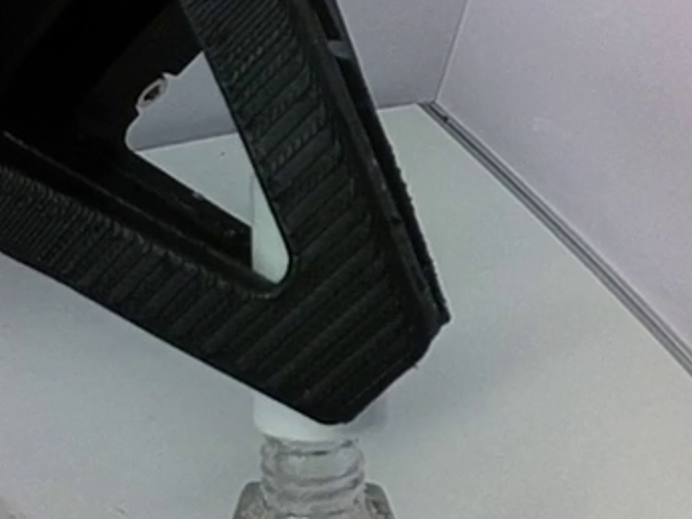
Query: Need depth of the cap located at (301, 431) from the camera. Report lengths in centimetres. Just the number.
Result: 7.9
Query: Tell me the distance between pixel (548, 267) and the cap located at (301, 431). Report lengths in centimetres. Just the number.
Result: 61.4
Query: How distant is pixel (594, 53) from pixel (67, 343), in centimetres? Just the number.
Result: 56.6
